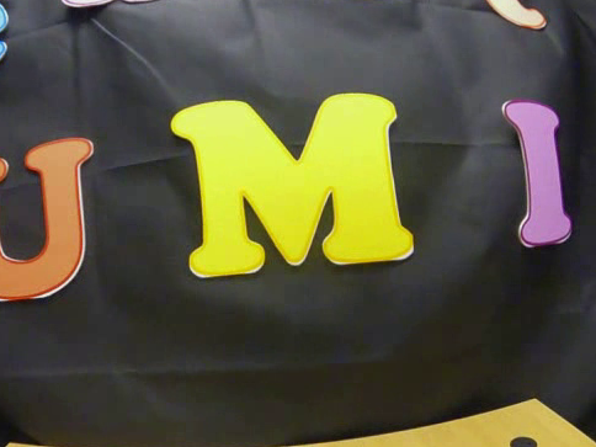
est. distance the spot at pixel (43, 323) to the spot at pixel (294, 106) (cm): 56.3
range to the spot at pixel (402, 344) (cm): 58.4
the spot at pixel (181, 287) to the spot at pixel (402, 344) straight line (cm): 36.1
